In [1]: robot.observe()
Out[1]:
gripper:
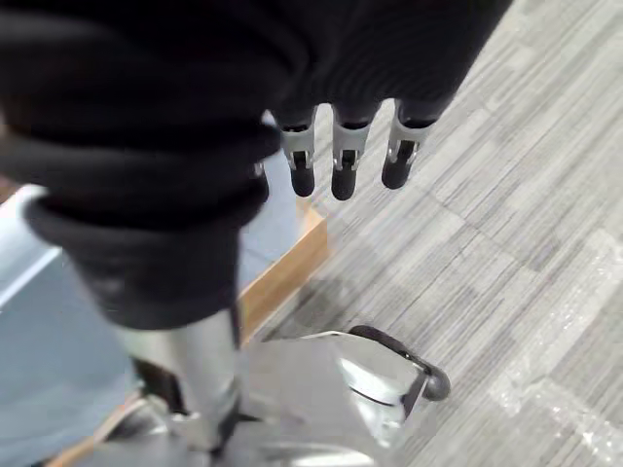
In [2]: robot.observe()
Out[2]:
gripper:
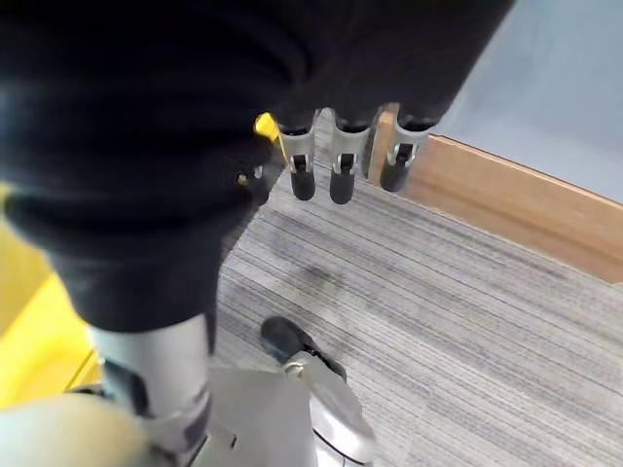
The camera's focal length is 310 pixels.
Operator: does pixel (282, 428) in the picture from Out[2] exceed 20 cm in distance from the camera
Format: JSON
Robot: {"result": false}
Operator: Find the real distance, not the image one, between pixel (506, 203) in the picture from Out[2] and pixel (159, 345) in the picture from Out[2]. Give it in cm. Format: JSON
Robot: {"result_cm": 58.7}
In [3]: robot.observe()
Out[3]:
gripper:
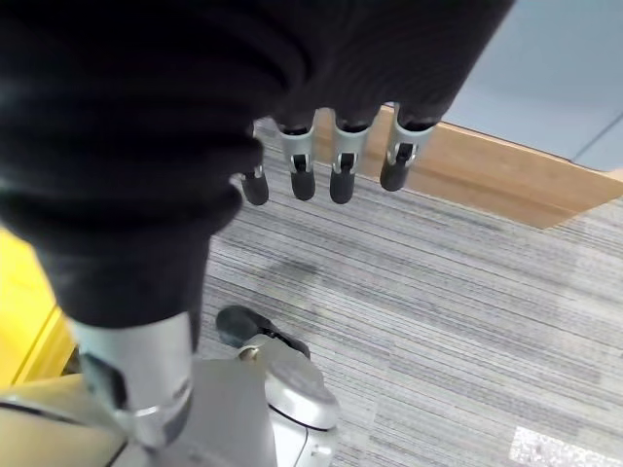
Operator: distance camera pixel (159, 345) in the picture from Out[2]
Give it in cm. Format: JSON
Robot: {"result_cm": 6.5}
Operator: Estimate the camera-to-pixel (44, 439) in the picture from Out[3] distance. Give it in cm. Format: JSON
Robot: {"result_cm": 8.7}
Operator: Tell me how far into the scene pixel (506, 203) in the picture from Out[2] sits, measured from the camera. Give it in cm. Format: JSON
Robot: {"result_cm": 50.9}
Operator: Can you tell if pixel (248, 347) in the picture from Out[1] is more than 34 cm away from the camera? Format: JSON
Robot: {"result": false}
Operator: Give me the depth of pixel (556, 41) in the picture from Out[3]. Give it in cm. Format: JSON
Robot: {"result_cm": 27.7}
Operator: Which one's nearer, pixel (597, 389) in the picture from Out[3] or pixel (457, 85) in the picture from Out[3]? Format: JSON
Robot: {"result": "pixel (457, 85) in the picture from Out[3]"}
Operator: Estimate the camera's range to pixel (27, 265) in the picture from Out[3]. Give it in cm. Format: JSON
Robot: {"result_cm": 40.5}
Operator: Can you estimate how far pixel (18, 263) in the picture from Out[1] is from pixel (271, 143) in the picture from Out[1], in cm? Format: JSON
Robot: {"result_cm": 20.0}
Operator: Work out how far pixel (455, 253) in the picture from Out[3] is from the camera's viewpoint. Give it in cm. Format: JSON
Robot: {"result_cm": 57.1}
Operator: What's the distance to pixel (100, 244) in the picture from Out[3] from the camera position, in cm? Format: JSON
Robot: {"result_cm": 4.9}
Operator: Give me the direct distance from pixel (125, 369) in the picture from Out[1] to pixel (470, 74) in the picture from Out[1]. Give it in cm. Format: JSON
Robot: {"result_cm": 82.3}
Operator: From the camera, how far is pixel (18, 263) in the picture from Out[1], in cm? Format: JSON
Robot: {"result_cm": 18.1}
